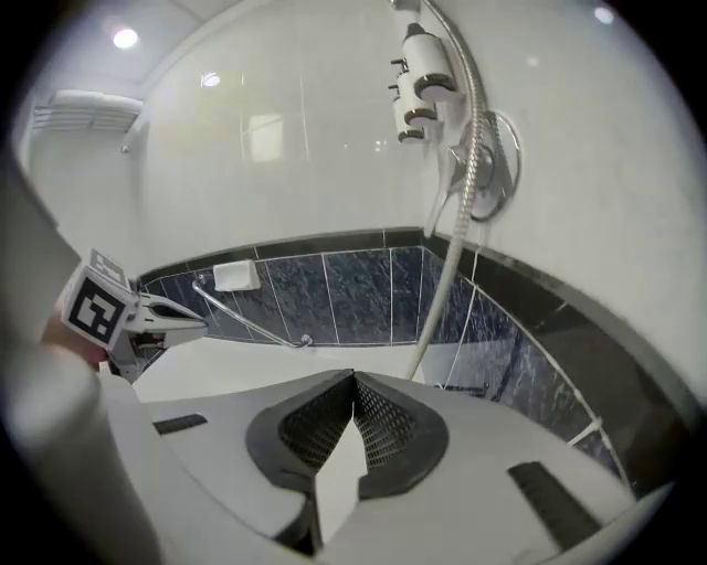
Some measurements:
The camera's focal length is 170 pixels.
**Question:** Depth of point (x=397, y=198) from the viewer? A rough figure will do.
**Answer:** Maybe 18 inches.

**Question:** How far away from the viewer does point (x=457, y=385) sit? A rough figure will do.
**Answer:** It's 11 inches away.

**Question:** Is it more than 8 inches from the camera to point (x=403, y=155)? (yes/no)
**Answer:** yes

**Question:** Tell me the distance between point (x=403, y=155) and point (x=457, y=385). A rough figure will do.
**Answer:** It's about 24 inches.

**Question:** What is the distance between the camera and point (x=261, y=281)? A rough figure will do.
**Answer:** It's about 25 inches away.

**Question:** camera to point (x=388, y=371) distance pls
A rough figure will do.
**Answer:** Maybe 24 inches.

**Question:** Looking at this photo, what's the depth of point (x=208, y=257)? A rough figure will do.
**Answer:** Close to 23 inches.

**Question:** Point (x=286, y=227) is less than 40 inches from camera, true? (yes/no)
**Answer:** yes

